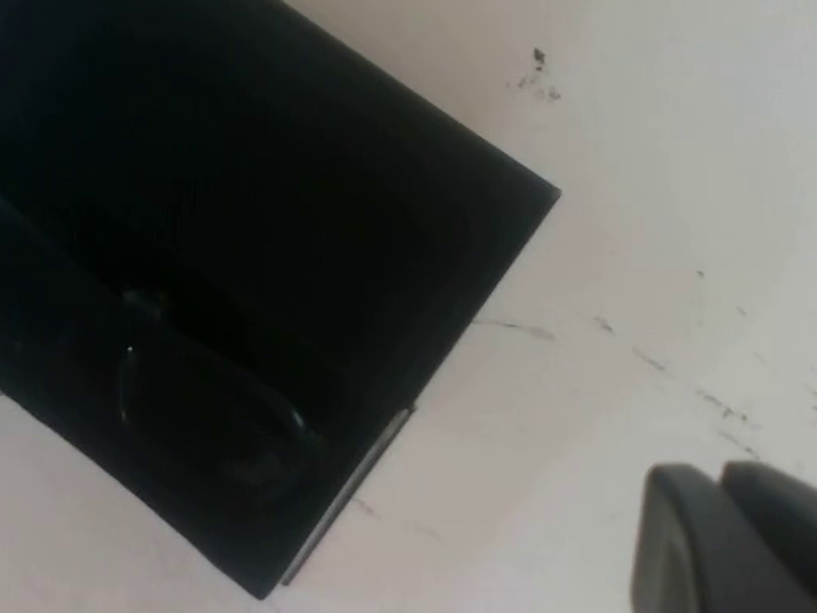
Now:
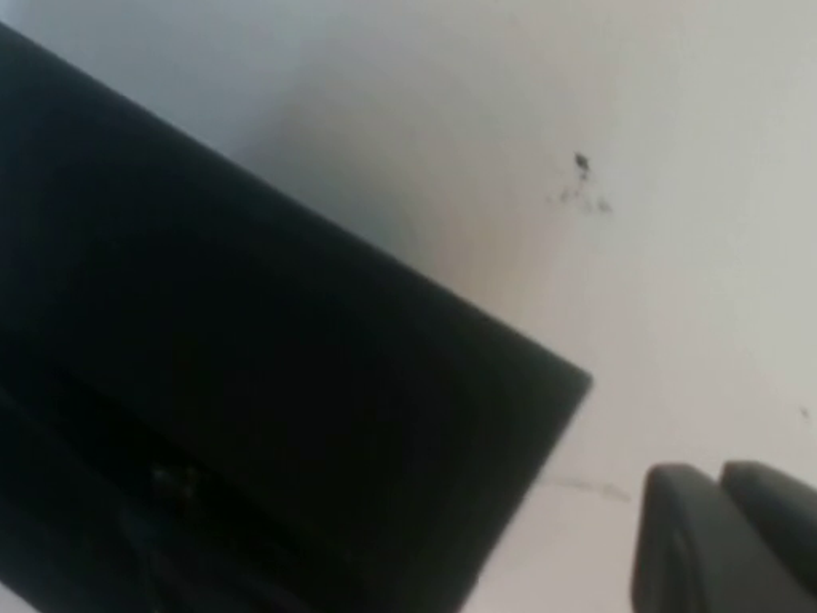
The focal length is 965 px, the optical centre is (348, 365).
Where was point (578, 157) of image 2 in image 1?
[537, 51]
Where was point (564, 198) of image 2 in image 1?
[521, 85]
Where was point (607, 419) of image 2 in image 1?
[540, 271]
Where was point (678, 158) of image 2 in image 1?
[619, 60]
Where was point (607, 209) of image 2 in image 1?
[556, 98]
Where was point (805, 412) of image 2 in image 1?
[701, 272]
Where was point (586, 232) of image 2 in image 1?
[537, 114]
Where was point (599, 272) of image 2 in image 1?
[545, 148]
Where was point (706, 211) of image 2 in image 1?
[637, 104]
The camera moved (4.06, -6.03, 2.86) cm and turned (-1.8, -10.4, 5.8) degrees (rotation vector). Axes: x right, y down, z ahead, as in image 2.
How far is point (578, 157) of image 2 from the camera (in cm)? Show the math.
Same point in image 1: (537, 51)
Lens distortion: small
Corrected for the turn = (537, 51) rotated by (1.8, 10.4, -5.8) degrees = (693, -28)
Parallax in y = -28 - 157 = -185 px
Pixels from centre = -28 - 365 = -393 px
Depth = (focal length * move down - pixels from centre * move ahead) / parallax = (965 * (-6.03) - (-393) * 2.86) / (-185) = (-5818.95 - (-1123.98)) / (-185) = -4694.97 / (-185) = 25.4 cm
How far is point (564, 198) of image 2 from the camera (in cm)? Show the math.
Same point in image 1: (521, 85)
Lens distortion: small
Corrected for the turn = (521, 85) rotated by (1.8, 10.4, -5.8) degrees = (679, 11)
Parallax in y = 11 - 198 = -187 px
Pixels from centre = 11 - 365 = -354 px
Depth = (focal length * move down - pixels from centre * move ahead) / parallax = (965 * (-6.03) - (-354) * 2.86) / (-187) = (-5818.95 - (-1012.44)) / (-187) = -4806.51 / (-187) = 25.7 cm
